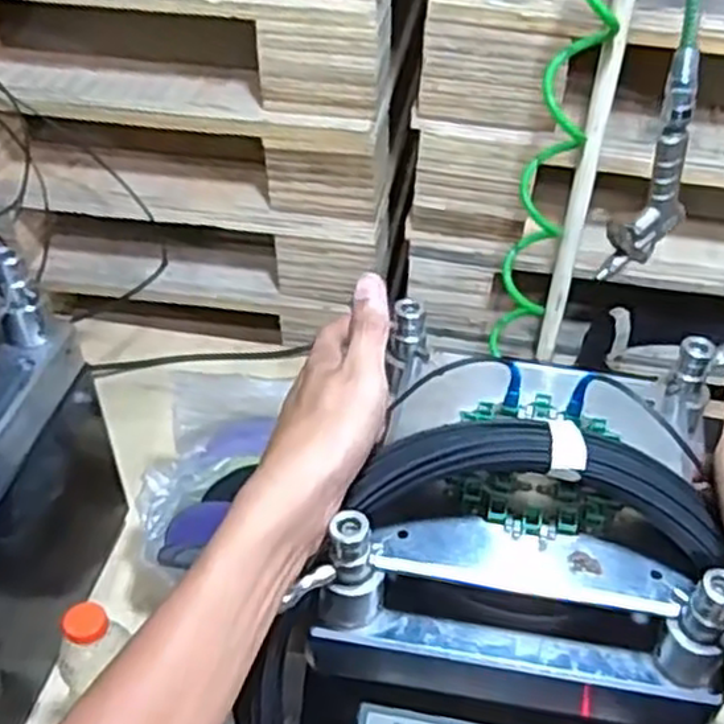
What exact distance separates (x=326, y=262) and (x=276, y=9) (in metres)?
0.29

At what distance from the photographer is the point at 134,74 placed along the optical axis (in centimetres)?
102.1

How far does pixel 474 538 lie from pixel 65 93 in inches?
31.14

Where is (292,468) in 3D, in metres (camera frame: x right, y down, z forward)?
(-0.031, 0.049, 0.398)

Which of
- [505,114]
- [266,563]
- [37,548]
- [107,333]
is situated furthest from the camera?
[107,333]

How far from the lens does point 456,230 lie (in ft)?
3.18

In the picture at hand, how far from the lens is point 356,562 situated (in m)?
0.42

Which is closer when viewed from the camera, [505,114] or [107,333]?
[505,114]

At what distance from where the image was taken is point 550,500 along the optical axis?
1.520 feet

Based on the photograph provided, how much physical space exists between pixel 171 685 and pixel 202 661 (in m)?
0.02

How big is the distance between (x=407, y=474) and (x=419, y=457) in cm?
1.1

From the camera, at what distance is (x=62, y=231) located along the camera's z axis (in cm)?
118.4

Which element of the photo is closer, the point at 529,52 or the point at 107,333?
the point at 529,52

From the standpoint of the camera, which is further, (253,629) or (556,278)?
(556,278)

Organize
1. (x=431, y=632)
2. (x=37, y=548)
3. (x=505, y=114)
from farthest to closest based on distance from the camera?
(x=505, y=114)
(x=37, y=548)
(x=431, y=632)

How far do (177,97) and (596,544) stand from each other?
748 mm

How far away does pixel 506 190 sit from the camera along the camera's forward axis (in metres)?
0.93

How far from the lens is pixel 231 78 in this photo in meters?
1.01

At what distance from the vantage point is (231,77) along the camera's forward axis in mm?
1011

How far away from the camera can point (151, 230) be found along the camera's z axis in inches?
47.35

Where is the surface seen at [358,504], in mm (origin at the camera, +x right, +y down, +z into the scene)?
(-1, 71, 427)

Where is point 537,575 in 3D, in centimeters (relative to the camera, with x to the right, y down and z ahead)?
(9.0, 10.9, 43.4)

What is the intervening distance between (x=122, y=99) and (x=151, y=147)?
0.285ft
